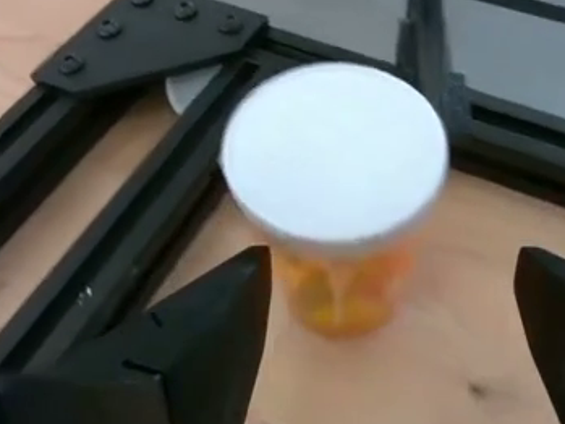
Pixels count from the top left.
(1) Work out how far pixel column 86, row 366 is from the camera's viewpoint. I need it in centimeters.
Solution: 6.4cm
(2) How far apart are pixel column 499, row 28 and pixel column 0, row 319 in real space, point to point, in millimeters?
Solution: 1556mm
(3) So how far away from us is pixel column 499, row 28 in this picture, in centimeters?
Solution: 143.3cm
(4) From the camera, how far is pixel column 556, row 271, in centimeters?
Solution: 8.8cm
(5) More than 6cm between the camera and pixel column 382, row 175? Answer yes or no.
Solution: yes
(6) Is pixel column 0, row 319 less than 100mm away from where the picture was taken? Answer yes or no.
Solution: no
